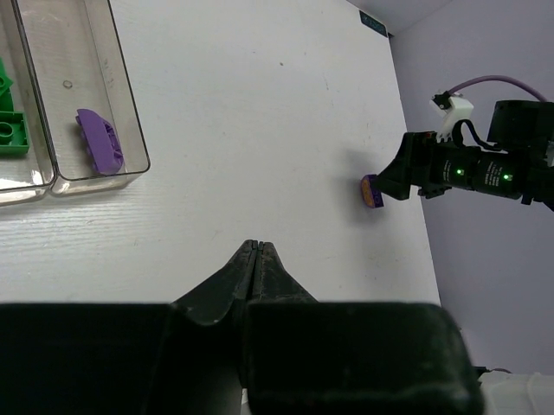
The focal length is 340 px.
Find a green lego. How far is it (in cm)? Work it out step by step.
Position in the image: (14, 143)
Edge pixels: (14, 112), (14, 154)
Apparent span = 154 - 112 = 42 px
Physical span: about 3.6 cm
Distance from the camera = focal length * physical span / apparent span = 340 * 3.6 / 42 = 29.1 cm
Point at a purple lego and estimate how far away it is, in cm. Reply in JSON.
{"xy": [105, 149], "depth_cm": 32.5}
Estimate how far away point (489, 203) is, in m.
0.729
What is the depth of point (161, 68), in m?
0.417
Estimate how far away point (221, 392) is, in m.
0.064
